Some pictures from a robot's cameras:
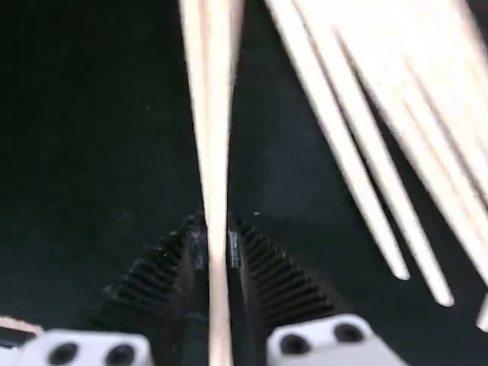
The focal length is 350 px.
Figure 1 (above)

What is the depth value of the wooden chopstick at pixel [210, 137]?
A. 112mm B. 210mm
A.
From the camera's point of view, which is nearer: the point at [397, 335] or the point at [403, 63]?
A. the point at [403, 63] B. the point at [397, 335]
A.
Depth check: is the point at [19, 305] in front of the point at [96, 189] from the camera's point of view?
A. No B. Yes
A.
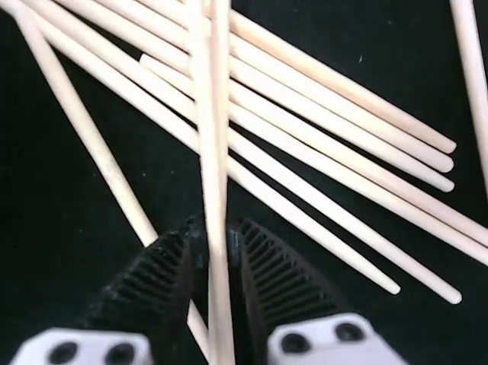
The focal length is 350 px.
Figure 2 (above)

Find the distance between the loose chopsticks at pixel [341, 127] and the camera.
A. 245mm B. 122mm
B.
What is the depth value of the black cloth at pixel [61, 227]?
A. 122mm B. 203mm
A.
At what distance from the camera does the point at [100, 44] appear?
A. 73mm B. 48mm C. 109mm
C.
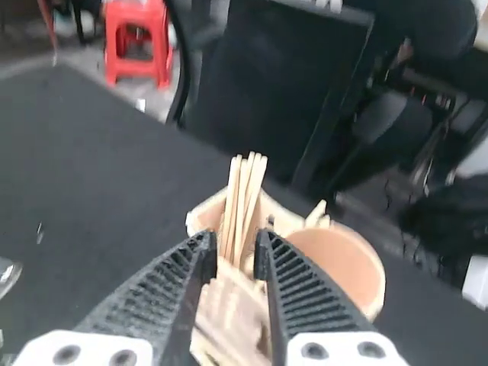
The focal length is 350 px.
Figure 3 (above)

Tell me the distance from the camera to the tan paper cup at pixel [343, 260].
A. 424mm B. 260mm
B.
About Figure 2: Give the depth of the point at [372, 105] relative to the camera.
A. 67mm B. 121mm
B.
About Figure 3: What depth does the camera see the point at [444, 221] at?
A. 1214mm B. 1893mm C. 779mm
A.
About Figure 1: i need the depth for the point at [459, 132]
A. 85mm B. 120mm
B.
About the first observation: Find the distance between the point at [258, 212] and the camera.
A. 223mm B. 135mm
B.
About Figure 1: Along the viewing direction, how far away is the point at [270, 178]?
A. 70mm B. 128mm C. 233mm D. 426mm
B.
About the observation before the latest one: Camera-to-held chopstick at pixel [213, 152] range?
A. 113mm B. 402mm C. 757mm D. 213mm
A.
